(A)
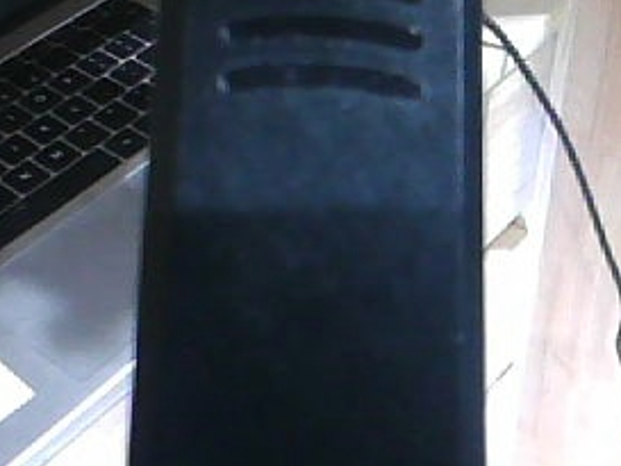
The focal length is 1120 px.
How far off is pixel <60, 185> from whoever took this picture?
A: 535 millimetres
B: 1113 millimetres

A

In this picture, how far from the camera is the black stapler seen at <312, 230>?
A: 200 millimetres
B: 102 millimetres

B

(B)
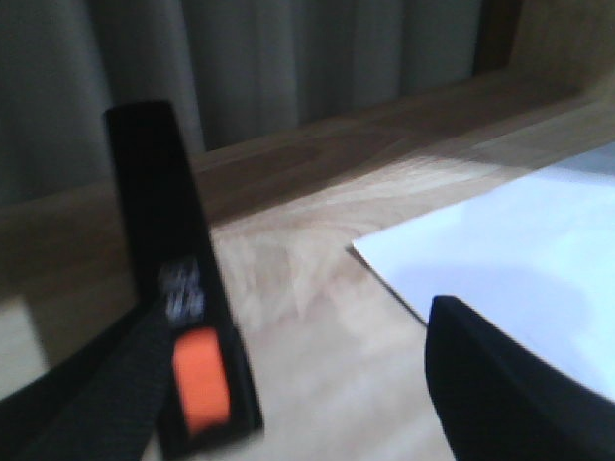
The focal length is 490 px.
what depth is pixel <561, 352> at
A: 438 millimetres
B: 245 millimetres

B

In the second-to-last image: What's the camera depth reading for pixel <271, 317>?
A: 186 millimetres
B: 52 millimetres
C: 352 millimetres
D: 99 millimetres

D

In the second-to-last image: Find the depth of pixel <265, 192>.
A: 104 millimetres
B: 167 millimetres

A

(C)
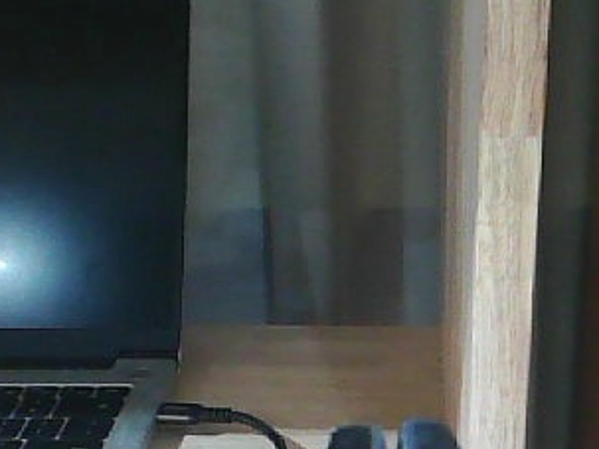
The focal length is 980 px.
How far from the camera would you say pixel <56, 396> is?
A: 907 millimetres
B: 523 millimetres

B

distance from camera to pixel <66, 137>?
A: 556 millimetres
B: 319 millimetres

A

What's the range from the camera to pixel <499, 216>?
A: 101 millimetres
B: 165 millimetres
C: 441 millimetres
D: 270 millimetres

D

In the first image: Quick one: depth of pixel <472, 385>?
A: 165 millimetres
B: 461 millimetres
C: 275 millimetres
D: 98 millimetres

D

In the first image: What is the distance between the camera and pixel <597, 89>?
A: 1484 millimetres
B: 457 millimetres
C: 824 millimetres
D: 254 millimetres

C

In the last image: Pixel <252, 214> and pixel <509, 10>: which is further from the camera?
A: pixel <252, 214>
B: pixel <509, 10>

A

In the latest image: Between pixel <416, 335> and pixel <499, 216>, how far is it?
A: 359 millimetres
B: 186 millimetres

A

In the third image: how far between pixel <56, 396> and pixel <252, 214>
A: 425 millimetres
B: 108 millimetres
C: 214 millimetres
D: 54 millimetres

C

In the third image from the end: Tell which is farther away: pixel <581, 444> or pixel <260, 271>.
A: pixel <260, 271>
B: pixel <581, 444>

B

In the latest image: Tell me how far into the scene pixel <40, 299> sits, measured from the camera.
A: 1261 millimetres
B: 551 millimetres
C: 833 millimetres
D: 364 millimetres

B

